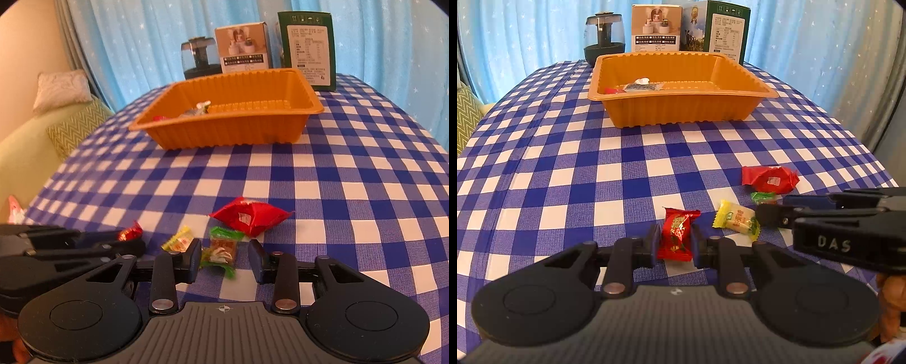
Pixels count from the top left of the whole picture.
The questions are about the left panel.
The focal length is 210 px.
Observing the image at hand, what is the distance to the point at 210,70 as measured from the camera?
0.559 metres

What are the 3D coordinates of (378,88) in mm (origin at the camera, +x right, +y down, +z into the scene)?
(606, -412, 575)

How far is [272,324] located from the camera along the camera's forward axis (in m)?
0.048

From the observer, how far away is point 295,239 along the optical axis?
17.4 cm

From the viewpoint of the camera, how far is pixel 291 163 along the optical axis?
0.827ft

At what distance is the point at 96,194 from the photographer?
0.281 meters

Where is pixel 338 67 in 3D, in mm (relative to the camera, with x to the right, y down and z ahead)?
(416, -460, 579)

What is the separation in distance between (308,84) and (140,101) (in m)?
0.578

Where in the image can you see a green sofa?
(34, 145)

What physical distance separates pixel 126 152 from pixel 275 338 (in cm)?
39.3

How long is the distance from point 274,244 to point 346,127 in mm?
254

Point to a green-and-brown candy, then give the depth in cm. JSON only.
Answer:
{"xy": [221, 248], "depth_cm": 16.3}

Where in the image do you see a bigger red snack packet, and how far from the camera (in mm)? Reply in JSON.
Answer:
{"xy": [251, 217], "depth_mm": 167}

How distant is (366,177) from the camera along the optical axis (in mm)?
208

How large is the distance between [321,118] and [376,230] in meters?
0.240

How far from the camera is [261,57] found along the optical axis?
0.468m

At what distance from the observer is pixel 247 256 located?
17.1 cm

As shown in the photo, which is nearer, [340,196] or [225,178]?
[340,196]

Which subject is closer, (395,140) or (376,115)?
(395,140)

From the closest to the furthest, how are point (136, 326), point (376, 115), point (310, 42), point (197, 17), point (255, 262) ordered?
1. point (136, 326)
2. point (255, 262)
3. point (376, 115)
4. point (310, 42)
5. point (197, 17)
